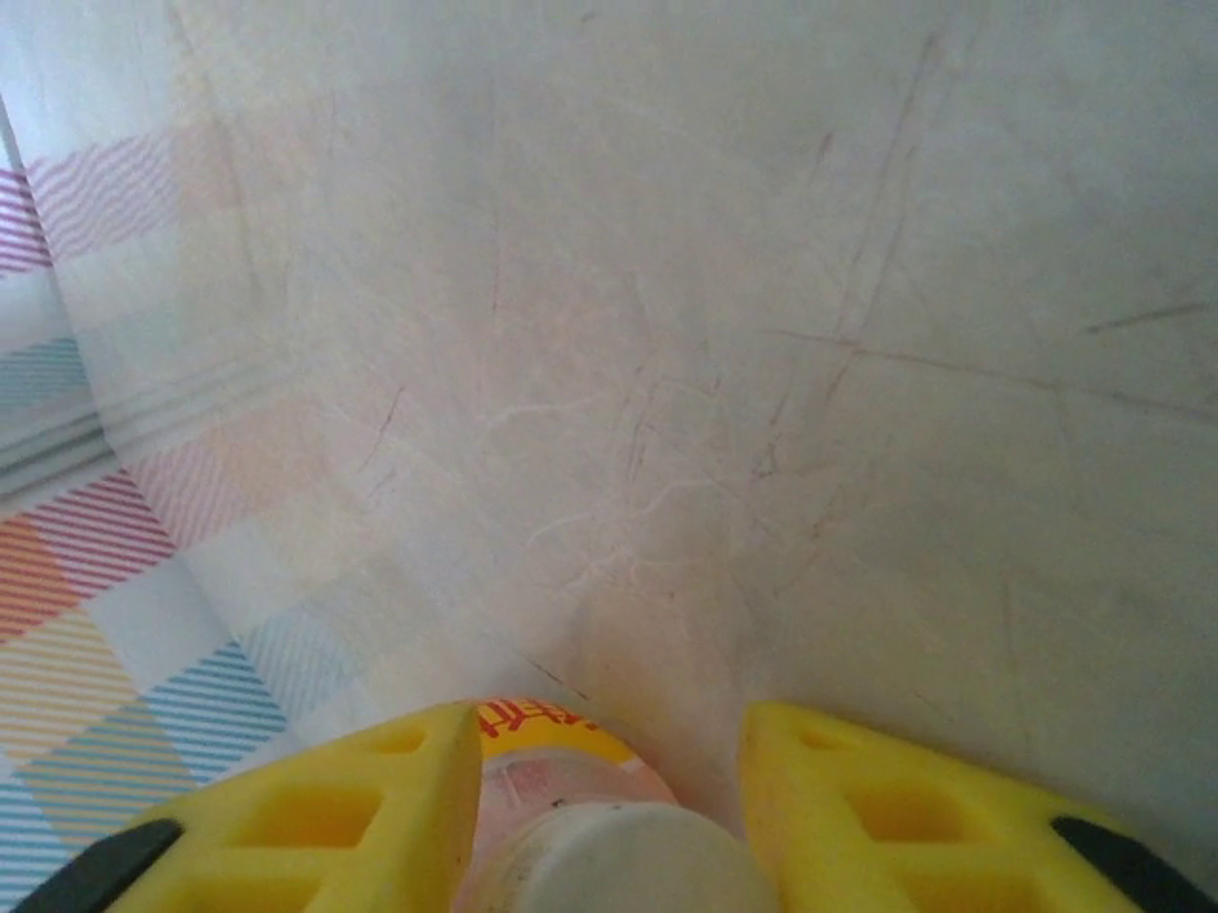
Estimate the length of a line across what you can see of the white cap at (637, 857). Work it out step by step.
Real span ≈ 2.7 cm
Opposite edges: (495, 857), (752, 857)
Span in pixels = 752 − 495 = 257 px
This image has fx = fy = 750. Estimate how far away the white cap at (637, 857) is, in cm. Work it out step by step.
Distance = focal length × real span / span in pixels = 750 × 2.7 / 257 = 7.9 cm
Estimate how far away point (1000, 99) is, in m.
0.05
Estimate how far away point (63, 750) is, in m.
0.56
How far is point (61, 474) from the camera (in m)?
0.60
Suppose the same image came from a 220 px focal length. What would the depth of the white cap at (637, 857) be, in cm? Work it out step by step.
Distance = focal length × real span / span in pixels = 220 × 2.7 / 257 = 2.3 cm
